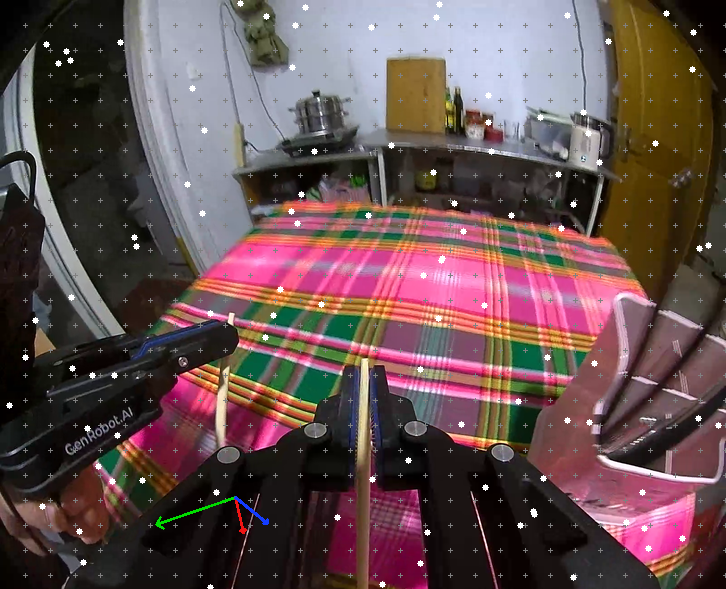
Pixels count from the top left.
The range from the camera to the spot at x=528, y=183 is 47.0 inches.
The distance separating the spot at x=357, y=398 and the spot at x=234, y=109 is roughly 58.8 inches.
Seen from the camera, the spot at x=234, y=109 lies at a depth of 41.5 inches.
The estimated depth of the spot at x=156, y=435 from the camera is 8.2 inches.
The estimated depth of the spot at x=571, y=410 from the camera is 5.3 inches.
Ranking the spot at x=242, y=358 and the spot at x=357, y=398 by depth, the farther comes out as the spot at x=242, y=358.
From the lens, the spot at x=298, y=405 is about 9.4 inches away.
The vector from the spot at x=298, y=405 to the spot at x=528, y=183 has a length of 59.0 inches.
